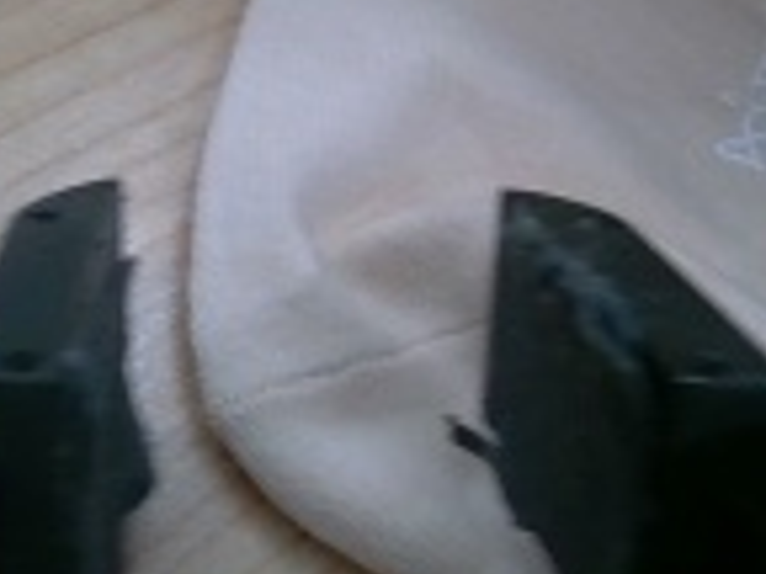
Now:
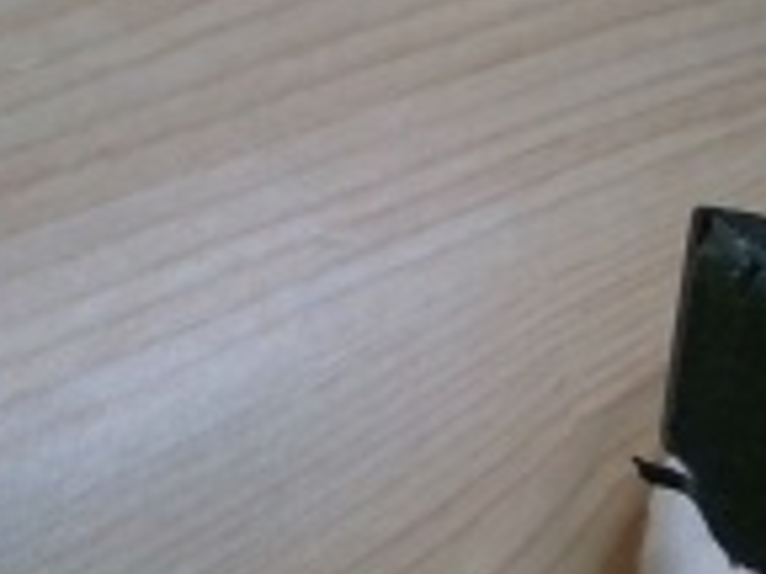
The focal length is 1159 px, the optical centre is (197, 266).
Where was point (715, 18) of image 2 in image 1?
[166, 34]
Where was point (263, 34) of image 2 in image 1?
out of view
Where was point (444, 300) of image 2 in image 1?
out of view
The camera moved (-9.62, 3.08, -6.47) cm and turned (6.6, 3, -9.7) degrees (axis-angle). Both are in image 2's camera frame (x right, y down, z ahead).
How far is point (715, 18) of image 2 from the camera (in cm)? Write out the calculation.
In image 1: (166, 34)
Lens distortion: small
With the camera's turn undone = (166, 34) rotated by (-6.6, -3, 9.7) degrees = (134, 162)
Parallax in x = 134 − 715 = -581 px
Pixels from centre = 134 − 197 = -63 px
Depth = (focal length × move right − pixels from centre × move ahead) / parallax = (1159 × (-9.62) − (-63) × (-6.47)) / (-581) = (-11149.58 − 407.61) / (-581) = -11557.19 / (-581) = 19.9 cm
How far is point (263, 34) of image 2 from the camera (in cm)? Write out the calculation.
In image 1: out of view, so can't triangulate
Depth ≈ 16.4 cm
